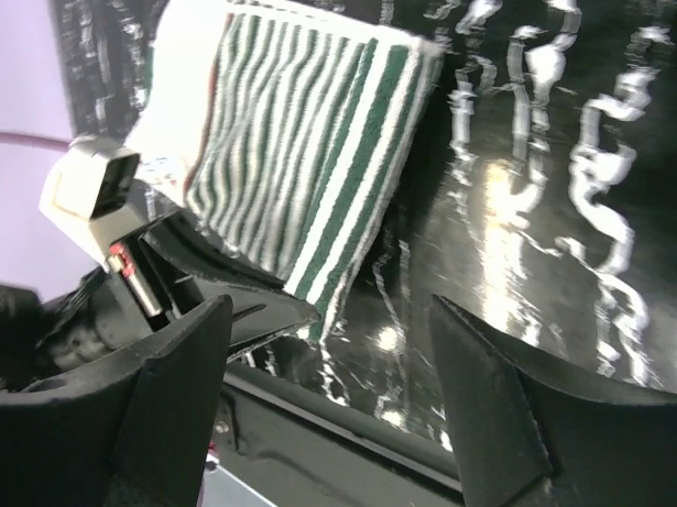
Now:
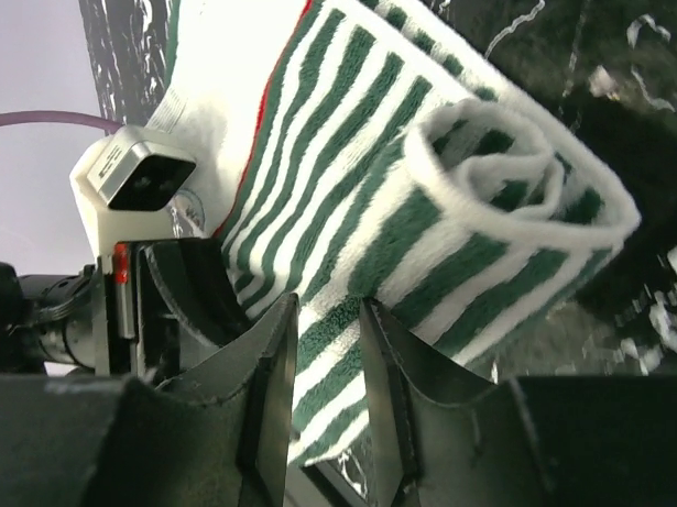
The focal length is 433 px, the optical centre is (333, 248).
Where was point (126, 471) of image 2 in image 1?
on the gripper
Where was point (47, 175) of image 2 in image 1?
[36, 257]
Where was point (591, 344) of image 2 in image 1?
[439, 202]
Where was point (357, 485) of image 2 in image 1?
[340, 399]
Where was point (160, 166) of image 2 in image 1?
moved
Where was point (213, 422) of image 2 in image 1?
on the gripper
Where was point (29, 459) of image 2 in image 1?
on the gripper
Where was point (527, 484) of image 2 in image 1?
on the gripper
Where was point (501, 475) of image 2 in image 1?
on the gripper
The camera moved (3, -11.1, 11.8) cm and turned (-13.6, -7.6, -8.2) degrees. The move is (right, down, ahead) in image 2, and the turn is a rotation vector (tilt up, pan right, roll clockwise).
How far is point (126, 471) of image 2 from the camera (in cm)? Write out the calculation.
In image 1: it moves with the camera, so can't triangulate
Estimated depth ≈ 3.4 cm
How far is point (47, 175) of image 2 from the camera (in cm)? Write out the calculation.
In image 1: (36, 257)
Lens distortion: small
Without the rotation = (36, 257) rotated by (13.6, 7.6, 8.2) degrees = (114, 119)
Disparity in x = 114 - 47 = 67 px
Pixels from centre = 114 - 333 = -219 px
Depth = (focal length · move right - pixels from centre · move ahead) / disparity = (433 · 3 - (-219) · 11.8) / 67 = (1299 - (-2584.2)) / 67 = 3883.2 / 67 = 58.0 cm
